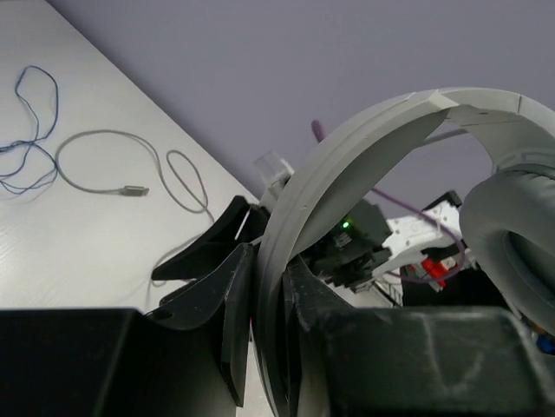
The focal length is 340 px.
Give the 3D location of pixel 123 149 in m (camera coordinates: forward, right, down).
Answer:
(0.656, -0.304, -0.123)

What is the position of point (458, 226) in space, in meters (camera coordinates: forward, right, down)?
(0.532, 0.281, 0.020)

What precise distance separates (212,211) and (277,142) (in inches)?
9.13

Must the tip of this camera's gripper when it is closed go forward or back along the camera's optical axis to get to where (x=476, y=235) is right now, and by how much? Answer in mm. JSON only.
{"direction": "forward", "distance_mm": 36}

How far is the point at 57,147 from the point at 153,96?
1.025 ft

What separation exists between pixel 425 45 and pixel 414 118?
0.632 metres

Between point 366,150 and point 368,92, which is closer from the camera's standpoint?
point 366,150

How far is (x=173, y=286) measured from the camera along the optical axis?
0.578m

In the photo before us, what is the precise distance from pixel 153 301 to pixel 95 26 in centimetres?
62.2

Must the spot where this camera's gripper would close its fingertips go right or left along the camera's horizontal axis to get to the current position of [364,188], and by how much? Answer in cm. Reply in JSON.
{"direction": "right", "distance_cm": 3.9}

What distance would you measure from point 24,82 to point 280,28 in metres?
0.472

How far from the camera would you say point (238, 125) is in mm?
813

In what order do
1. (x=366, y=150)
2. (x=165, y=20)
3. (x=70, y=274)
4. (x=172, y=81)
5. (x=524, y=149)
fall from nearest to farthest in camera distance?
(x=366, y=150), (x=524, y=149), (x=70, y=274), (x=165, y=20), (x=172, y=81)

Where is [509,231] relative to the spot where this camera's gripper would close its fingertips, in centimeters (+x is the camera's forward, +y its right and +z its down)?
(2.5, 12.5, -0.7)

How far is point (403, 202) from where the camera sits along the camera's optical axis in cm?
83.5

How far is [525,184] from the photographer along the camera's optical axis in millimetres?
148

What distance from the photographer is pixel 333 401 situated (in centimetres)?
2.9

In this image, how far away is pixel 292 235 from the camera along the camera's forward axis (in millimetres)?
114

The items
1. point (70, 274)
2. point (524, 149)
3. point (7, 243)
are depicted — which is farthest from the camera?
point (70, 274)

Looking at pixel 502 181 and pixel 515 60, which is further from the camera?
pixel 515 60

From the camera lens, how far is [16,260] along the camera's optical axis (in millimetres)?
430

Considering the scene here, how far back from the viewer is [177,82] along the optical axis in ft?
2.552

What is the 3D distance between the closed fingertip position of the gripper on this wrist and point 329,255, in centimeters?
22.2

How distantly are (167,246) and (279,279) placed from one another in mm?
537

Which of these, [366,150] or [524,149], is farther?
[524,149]

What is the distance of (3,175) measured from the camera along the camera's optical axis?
46.9 centimetres

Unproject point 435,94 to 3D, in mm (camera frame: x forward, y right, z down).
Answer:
(117, 54, -41)
